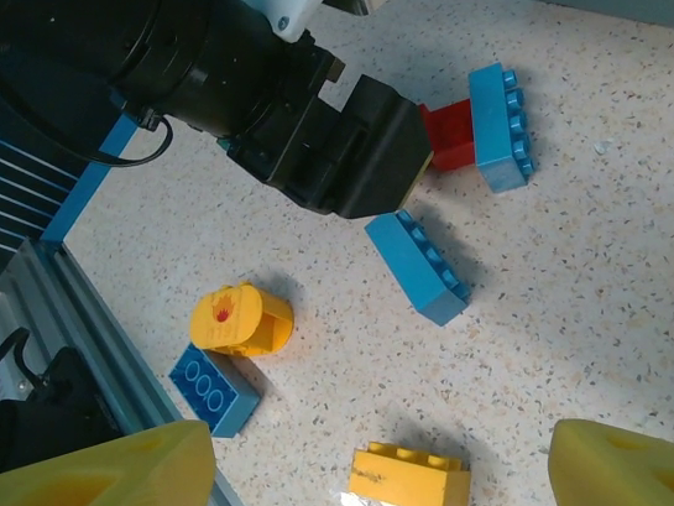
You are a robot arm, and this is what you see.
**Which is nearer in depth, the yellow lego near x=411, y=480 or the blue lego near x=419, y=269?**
yellow lego

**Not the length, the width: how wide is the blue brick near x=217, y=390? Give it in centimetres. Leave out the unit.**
3.6

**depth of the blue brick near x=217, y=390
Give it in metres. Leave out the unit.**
0.301

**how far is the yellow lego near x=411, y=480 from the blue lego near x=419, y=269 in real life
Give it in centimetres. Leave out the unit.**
9.9

